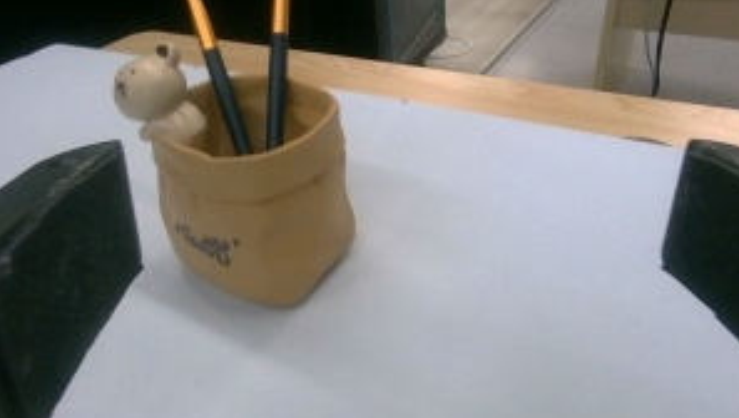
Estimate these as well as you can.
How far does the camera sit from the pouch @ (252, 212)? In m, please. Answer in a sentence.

The distance from the camera to the pouch @ (252, 212) is 0.20 m.

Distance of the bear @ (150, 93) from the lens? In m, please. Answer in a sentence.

The bear @ (150, 93) sits 0.19 m from the camera.

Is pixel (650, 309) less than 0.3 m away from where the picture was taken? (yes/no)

Yes

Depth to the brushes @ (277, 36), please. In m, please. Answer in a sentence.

The depth of the brushes @ (277, 36) is 0.23 m.

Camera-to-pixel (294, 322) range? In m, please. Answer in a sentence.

Looking through the camera, pixel (294, 322) is about 0.23 m away.

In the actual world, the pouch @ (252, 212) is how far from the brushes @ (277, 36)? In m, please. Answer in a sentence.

Going straight from the pouch @ (252, 212) to the brushes @ (277, 36) covers 0.09 m.

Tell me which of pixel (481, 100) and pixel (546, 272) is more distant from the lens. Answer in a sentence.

Looking at pixel (481, 100) and pixel (546, 272), the one further back is pixel (481, 100).

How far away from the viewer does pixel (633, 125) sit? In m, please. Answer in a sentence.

The scene depth at pixel (633, 125) is 0.36 m.

